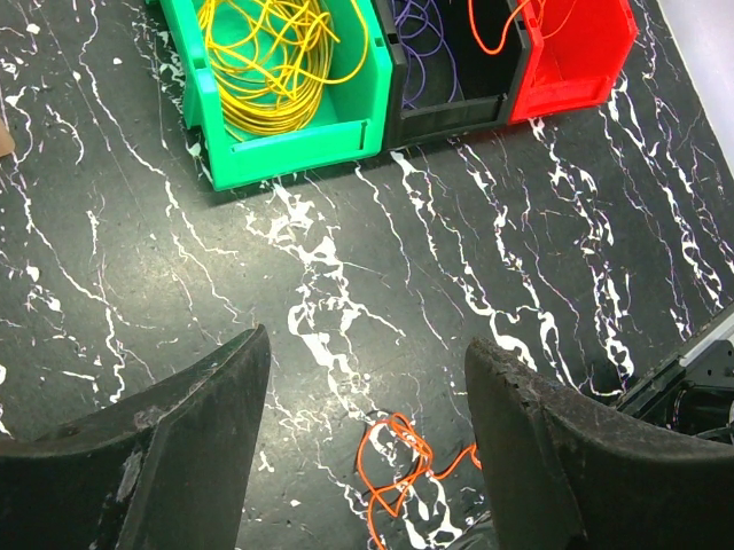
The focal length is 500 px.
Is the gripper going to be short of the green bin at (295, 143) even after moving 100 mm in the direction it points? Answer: Yes.
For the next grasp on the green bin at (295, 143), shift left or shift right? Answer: left
